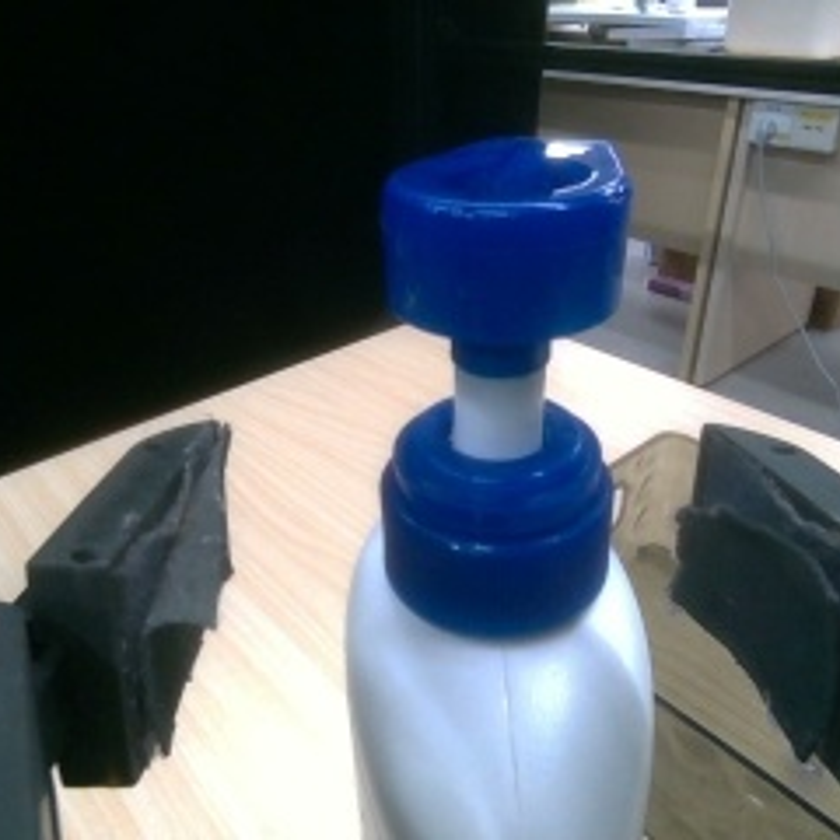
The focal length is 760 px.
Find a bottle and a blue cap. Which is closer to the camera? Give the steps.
Bottle: at (498, 656), depth ≈ 11.0 cm
Blue cap: at (509, 208), depth ≈ 8.3 cm
Depths: 8.3 < 11.0
Closer: blue cap
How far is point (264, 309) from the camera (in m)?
1.529
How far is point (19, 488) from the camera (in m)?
0.510
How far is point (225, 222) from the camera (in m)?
1.404
